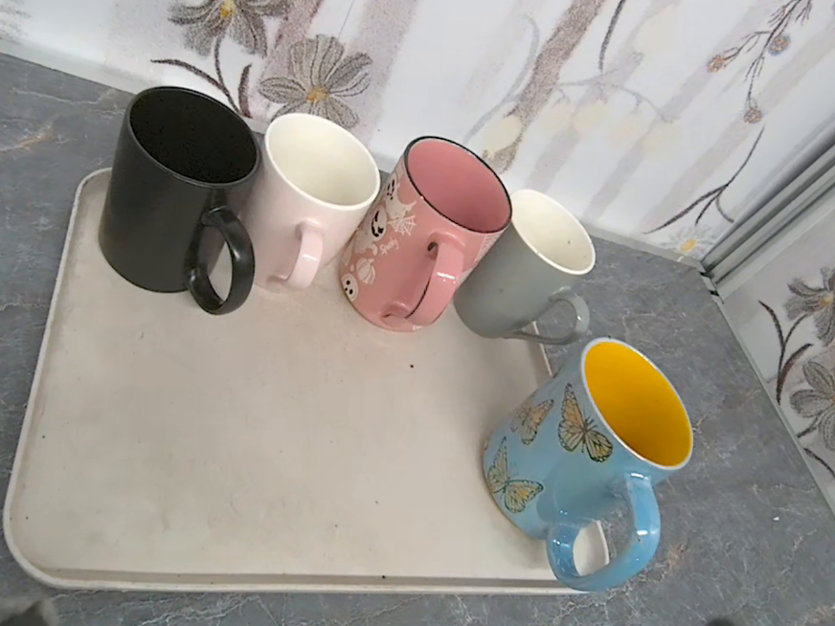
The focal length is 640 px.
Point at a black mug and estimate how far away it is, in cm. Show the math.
Location: (160, 249)
Edge pixels: (109, 182), (237, 209)
Apparent size = √((237 - 109)² + (209 - 182)²) = 131 px
Physical size ≈ 7.7 cm
Distance from the camera = focal length · physical size / apparent size = 640 · 7.7 / 131 = 37.6 cm
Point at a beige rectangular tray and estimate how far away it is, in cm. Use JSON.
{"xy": [256, 448], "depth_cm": 38.9}
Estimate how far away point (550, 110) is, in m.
0.676
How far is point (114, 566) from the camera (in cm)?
31.6
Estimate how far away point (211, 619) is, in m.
0.325
